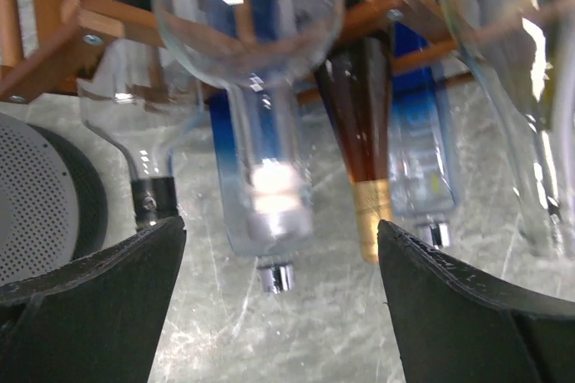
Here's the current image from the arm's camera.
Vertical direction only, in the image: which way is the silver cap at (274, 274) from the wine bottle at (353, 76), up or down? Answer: down
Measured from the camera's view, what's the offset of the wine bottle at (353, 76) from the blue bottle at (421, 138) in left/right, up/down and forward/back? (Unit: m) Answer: 0.091m to the left; 0.030m up; 0.117m back
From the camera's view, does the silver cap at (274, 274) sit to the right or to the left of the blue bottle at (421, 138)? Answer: left
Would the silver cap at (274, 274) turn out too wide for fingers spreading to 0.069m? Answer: no
